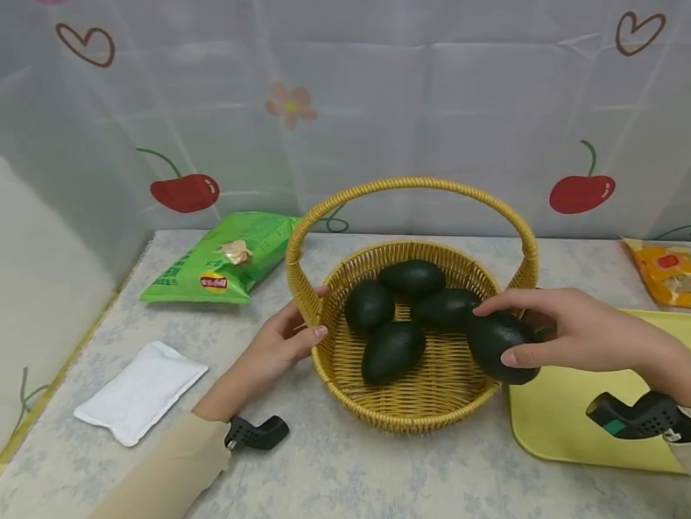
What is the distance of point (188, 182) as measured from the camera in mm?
678

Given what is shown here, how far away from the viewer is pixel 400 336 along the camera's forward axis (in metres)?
0.473

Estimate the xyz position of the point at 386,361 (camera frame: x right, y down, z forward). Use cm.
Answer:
(4.6, 12.8, 46.9)

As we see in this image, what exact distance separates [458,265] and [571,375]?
0.654 ft

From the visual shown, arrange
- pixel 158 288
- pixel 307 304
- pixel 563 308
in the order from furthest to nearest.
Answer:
pixel 158 288
pixel 307 304
pixel 563 308

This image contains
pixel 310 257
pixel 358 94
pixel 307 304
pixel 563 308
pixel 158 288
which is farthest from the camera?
pixel 310 257

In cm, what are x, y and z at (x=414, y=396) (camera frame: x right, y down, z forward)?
(8.0, 17.8, 48.3)

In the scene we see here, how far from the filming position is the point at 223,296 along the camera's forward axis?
56.0 centimetres

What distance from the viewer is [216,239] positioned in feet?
2.035

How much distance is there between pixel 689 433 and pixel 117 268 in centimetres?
70.9

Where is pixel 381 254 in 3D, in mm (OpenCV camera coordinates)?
(50, -7, 578)

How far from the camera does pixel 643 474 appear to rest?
0.390 m

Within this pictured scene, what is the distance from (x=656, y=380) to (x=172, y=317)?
57.0 centimetres

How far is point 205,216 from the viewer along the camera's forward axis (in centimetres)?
74.1

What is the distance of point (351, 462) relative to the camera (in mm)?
442

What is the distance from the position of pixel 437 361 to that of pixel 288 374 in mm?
186

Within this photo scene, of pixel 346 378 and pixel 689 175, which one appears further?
pixel 689 175

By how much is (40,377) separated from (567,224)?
30.14 inches

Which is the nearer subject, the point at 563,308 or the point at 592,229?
the point at 563,308

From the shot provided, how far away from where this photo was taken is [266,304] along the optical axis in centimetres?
61.4

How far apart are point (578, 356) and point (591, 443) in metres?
0.182

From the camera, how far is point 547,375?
45.7 cm

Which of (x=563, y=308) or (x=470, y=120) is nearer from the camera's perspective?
(x=563, y=308)
